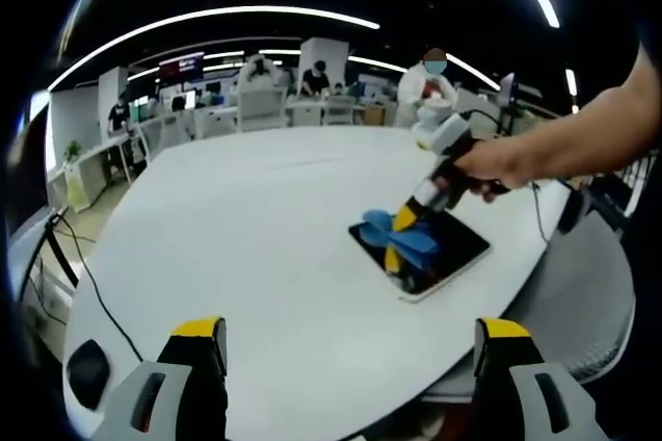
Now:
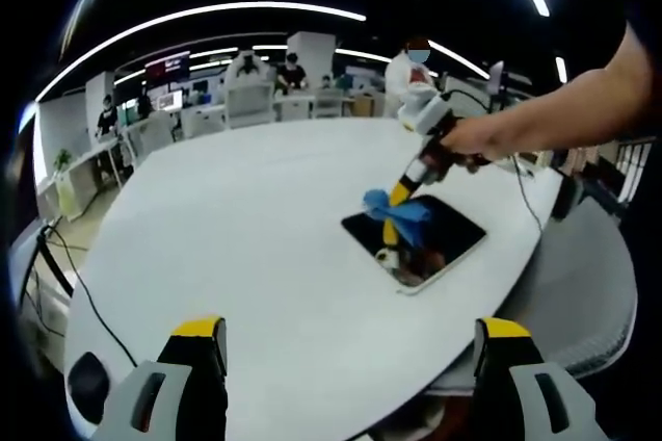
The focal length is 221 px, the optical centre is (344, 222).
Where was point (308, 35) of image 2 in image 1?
[321, 42]
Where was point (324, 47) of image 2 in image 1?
[338, 54]
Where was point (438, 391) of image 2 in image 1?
[435, 397]
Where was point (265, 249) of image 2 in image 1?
[272, 251]
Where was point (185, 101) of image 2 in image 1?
[198, 101]
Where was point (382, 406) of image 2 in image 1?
[379, 409]
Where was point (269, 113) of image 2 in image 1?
[281, 118]
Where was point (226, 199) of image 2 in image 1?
[235, 201]
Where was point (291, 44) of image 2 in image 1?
[305, 49]
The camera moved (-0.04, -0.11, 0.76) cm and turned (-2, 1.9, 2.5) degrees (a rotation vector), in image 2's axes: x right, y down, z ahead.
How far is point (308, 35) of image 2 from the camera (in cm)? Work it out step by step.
Match in image 1: (321, 42)
Lens distortion: too large to triangulate
Depth by eye ≈ 404.1 cm
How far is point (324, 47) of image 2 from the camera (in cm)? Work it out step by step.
Match in image 1: (338, 54)
Lens distortion: too large to triangulate
Depth by eye ≈ 436.9 cm
